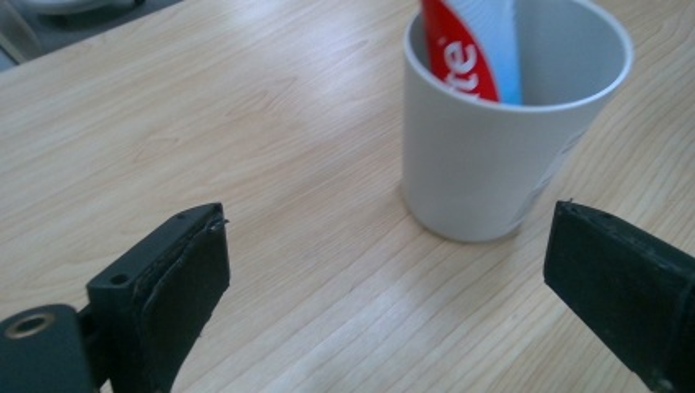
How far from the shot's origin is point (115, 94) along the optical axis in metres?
0.283

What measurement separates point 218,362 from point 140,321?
122 mm

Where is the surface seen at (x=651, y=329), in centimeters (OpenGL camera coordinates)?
(5.6, -2.5, -6.5)

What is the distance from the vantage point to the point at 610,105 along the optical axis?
23.5 centimetres

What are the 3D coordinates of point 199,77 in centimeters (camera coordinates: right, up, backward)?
(-12.0, 9.6, -28.6)

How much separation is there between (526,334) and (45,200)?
29.0 cm

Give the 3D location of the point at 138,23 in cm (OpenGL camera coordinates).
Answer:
(-20.4, 16.9, -34.4)

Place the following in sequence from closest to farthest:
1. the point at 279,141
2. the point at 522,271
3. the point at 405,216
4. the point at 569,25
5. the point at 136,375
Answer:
1. the point at 136,375
2. the point at 569,25
3. the point at 522,271
4. the point at 405,216
5. the point at 279,141

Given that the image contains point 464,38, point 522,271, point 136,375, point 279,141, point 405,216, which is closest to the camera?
point 136,375

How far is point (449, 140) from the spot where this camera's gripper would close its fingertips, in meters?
0.042

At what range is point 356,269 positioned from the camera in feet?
0.609

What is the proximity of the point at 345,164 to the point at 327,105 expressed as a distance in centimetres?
5.7

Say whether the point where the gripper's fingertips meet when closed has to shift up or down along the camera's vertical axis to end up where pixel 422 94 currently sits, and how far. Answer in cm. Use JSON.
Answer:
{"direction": "up", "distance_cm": 4.3}

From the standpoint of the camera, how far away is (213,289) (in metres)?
0.086

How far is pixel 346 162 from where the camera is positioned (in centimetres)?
22.7

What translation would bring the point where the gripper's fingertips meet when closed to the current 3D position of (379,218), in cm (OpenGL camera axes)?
(0.8, -0.5, -8.8)

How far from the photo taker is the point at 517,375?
15.3 cm

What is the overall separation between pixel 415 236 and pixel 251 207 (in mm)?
97

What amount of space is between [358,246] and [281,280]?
0.044 metres

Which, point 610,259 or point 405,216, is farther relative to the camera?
point 405,216

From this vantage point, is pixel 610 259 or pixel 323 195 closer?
pixel 610 259

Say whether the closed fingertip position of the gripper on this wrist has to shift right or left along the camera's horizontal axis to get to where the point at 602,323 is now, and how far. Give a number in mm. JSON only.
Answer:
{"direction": "right", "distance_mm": 45}

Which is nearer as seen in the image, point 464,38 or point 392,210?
point 464,38

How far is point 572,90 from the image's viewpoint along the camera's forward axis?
0.483ft

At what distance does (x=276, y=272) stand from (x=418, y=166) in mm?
93

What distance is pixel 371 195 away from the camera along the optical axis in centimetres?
21.1

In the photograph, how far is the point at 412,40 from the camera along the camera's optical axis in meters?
0.131
